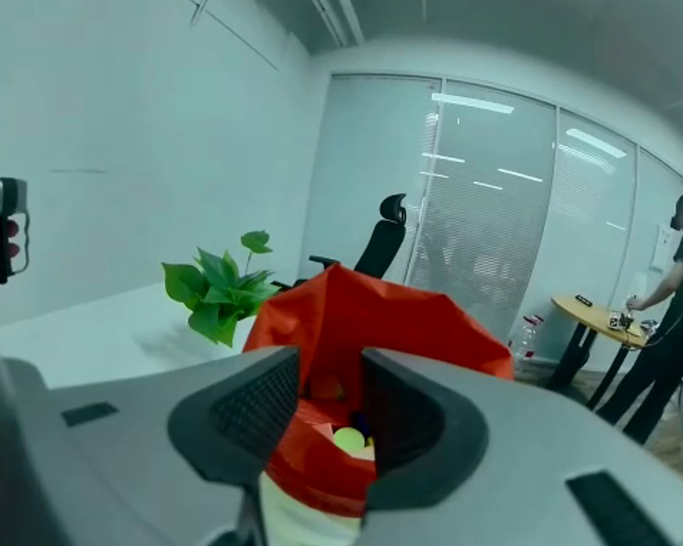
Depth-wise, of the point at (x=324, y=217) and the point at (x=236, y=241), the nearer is the point at (x=236, y=241).
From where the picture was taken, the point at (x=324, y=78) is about one hundred sixty-seven centimetres away.
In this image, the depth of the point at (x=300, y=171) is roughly one hundred ninety-nine centimetres.
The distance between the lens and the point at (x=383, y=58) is one hundred forty-six centimetres.
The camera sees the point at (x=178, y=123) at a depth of eighty-seven centimetres.
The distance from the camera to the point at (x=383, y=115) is one hundred sixty-five centimetres.
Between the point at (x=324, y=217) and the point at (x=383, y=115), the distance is one hundred thirteen centimetres.
